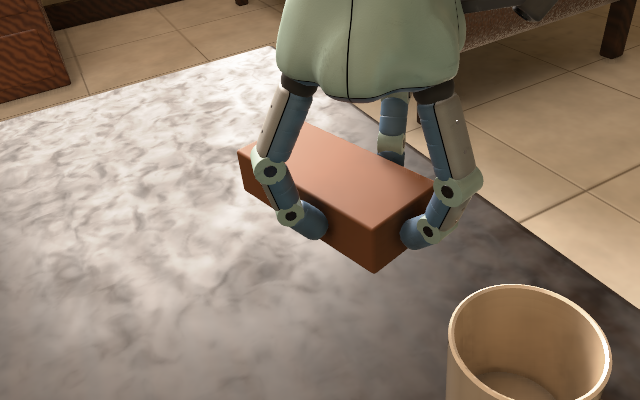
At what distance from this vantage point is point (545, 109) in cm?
162.9

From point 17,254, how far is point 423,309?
1.437 ft

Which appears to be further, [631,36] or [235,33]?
[235,33]

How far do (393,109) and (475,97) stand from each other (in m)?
1.506

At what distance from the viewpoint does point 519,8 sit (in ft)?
0.860

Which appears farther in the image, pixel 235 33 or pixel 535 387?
pixel 235 33

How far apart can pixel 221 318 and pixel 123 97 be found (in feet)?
1.795

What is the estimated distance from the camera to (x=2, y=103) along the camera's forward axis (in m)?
2.093

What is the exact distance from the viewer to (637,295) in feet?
3.366

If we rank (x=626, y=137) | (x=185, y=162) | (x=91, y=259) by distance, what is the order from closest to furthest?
(x=91, y=259) < (x=185, y=162) < (x=626, y=137)

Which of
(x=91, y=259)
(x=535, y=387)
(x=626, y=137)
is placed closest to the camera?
(x=535, y=387)

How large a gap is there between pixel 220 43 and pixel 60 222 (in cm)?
193.5

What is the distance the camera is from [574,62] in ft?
6.136

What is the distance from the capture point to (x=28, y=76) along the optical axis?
81.82 inches

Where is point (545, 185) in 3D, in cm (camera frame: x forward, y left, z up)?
(132.9, -57.2, 3.7)

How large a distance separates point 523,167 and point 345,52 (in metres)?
1.296

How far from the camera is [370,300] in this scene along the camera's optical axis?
1.540 feet

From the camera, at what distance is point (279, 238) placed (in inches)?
21.63

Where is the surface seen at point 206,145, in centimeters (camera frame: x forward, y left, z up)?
(72.0, 15.6, 7.5)

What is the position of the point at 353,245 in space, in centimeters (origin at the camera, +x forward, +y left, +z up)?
(30.7, -2.0, -2.7)

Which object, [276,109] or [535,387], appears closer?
[276,109]

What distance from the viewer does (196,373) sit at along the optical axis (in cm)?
42.6

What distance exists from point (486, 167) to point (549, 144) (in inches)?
8.46
